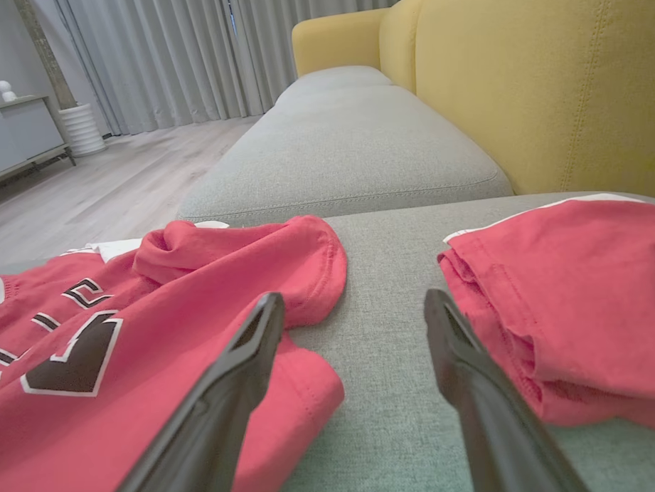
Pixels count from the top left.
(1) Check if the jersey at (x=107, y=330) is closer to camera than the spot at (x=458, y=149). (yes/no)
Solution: Yes.
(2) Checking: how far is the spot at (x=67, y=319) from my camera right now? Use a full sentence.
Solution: The camera is separated from the spot at (x=67, y=319) by 24.9 cm.
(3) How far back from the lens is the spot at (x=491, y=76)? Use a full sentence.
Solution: The distance between the lens and the spot at (x=491, y=76) is 63.4 cm.
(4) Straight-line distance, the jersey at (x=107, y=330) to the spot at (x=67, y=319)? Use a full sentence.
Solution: A straight line from the jersey at (x=107, y=330) to the spot at (x=67, y=319) would be 8.6 cm long.
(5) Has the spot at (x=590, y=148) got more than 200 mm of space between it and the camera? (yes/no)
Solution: Yes.
